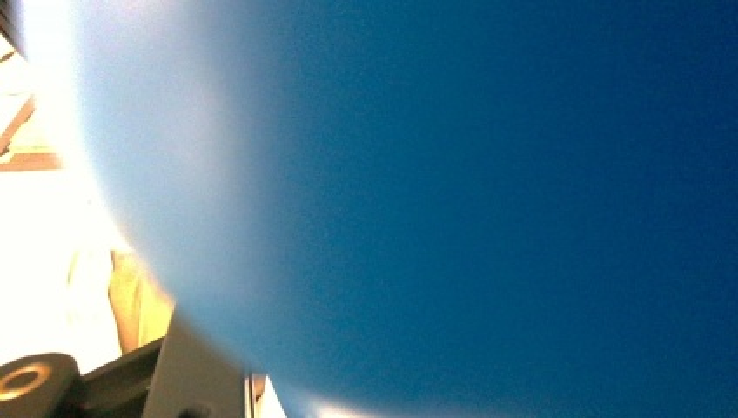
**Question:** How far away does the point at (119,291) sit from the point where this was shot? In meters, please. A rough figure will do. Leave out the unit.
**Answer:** 0.36

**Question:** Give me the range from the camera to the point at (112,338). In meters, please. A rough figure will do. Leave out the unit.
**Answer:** 0.33

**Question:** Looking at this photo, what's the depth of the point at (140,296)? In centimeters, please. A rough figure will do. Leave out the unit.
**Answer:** 36

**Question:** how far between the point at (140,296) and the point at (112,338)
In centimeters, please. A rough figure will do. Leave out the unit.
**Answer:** 4

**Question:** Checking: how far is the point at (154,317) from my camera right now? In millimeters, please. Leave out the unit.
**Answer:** 358

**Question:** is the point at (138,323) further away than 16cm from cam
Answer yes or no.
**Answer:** Yes

